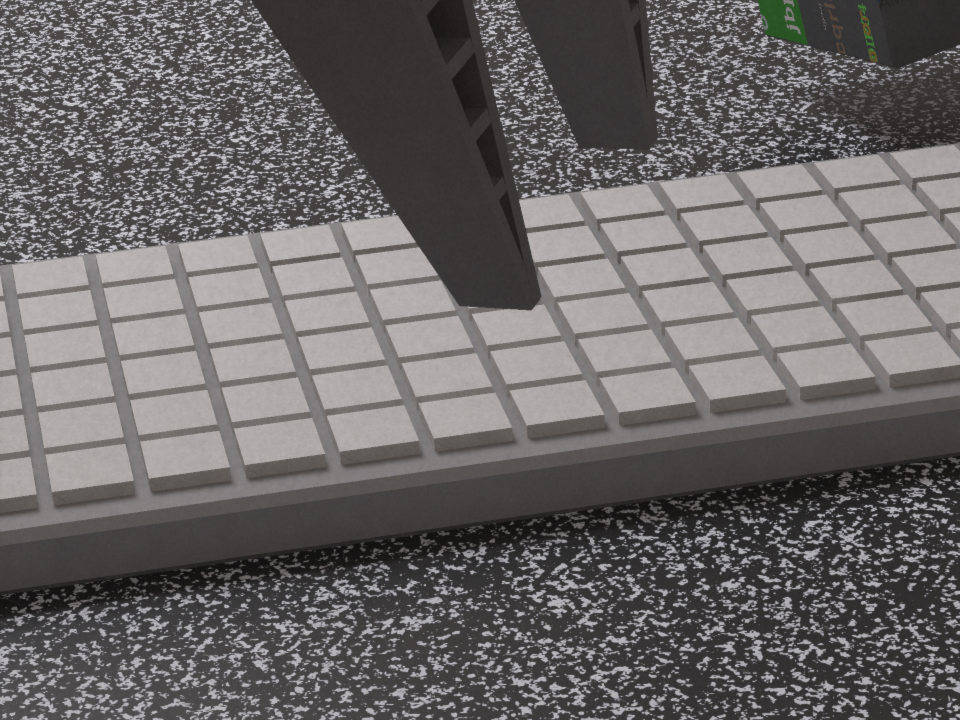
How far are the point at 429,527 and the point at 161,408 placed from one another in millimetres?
63

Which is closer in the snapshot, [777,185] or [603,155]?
[777,185]

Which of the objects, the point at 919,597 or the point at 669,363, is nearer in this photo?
the point at 919,597

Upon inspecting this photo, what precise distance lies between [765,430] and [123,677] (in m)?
0.14

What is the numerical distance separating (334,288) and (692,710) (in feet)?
0.54

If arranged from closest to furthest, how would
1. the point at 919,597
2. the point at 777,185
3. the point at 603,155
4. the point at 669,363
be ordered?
the point at 919,597 < the point at 669,363 < the point at 777,185 < the point at 603,155

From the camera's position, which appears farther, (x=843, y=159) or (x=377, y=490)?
(x=843, y=159)

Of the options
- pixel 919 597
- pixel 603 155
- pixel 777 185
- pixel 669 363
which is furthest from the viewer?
pixel 603 155

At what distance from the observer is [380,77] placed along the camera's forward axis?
1.475 ft

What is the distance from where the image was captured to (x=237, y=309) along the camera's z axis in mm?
661

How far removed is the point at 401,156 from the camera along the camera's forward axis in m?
0.46

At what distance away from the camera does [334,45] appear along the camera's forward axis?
0.45 meters

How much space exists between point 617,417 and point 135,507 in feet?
0.32

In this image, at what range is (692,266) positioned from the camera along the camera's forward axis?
0.67 m

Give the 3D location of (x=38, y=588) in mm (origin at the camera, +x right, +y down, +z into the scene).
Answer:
(-86, 45, 589)

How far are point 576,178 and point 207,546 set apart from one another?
0.20m

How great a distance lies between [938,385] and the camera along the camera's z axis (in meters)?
0.62

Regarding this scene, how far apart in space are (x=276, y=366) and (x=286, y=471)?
0.04 metres

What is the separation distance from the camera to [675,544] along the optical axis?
23.40 inches

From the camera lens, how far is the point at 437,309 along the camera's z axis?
656 millimetres

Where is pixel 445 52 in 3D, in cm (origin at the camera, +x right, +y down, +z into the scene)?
(-0.5, -4.6, 44.9)

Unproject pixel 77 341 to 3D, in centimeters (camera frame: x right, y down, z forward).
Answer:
(-8.7, -0.4, 65.1)

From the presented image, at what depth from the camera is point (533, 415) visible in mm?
610
